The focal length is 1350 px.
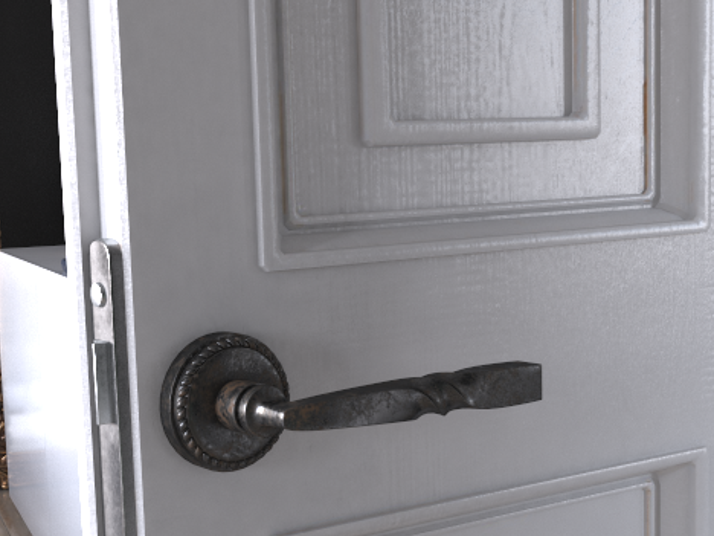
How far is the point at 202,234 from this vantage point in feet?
2.47

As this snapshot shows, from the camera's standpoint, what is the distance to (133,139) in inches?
28.5

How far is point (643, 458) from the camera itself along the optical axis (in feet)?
3.20

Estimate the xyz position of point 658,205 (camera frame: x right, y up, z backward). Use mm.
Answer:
(215, 44, -999)

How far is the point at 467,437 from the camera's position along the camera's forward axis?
2.88 ft

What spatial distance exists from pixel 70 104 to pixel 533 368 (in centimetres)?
30

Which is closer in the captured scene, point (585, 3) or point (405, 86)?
point (405, 86)

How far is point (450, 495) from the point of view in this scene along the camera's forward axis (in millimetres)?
871

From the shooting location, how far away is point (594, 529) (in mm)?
980

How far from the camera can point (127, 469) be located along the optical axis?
0.73 m

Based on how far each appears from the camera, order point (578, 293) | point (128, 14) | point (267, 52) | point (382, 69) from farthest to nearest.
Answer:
point (578, 293) > point (382, 69) > point (267, 52) > point (128, 14)

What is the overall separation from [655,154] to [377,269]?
274 millimetres

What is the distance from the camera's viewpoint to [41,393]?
3.57 metres

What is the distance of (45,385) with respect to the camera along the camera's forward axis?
350 centimetres

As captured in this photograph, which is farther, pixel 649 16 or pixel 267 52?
pixel 649 16

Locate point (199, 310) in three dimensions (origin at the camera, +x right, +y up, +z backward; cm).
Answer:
(-9, -2, -75)

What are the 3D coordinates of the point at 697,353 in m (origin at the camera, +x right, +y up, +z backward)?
(0.25, -0.06, -1.01)

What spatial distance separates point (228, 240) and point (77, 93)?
116 millimetres

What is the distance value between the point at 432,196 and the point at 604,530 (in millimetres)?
291

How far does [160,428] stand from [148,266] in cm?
9

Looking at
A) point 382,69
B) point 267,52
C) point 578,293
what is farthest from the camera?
point 578,293

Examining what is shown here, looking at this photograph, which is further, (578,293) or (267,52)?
(578,293)

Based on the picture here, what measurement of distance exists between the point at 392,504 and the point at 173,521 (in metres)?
0.16
